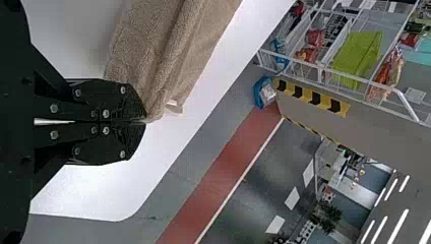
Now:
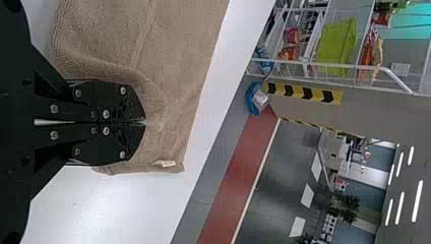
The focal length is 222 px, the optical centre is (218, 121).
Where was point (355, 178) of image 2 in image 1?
[343, 192]
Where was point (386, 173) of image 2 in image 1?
[375, 194]
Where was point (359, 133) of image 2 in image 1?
[359, 150]
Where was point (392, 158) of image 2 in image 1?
[386, 181]
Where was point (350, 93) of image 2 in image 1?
[357, 107]
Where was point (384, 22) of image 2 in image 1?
[412, 44]
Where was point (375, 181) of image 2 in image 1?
[363, 200]
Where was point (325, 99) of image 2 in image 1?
[332, 108]
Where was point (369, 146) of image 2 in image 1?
[366, 165]
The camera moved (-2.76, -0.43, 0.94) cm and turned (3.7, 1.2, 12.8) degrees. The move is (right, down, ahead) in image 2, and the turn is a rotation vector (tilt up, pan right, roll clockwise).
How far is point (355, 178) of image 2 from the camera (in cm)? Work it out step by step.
In image 1: (343, 192)
Lens distortion: small
With the camera's turn undone = (343, 192) rotated by (-3.7, -1.2, -12.8) degrees = (353, 178)
Shift in x = 353 − 355 = -2 px, too small to triangulate
Depth by eye ≈ 1154.4 cm
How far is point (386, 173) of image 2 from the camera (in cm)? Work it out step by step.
In image 1: (375, 194)
Lens distortion: small
With the camera's turn undone = (375, 194) rotated by (-3.7, -1.2, -12.8) degrees = (385, 172)
Shift in x = 385 − 386 = -1 px, too small to triangulate
Depth by eye ≈ 1061.5 cm
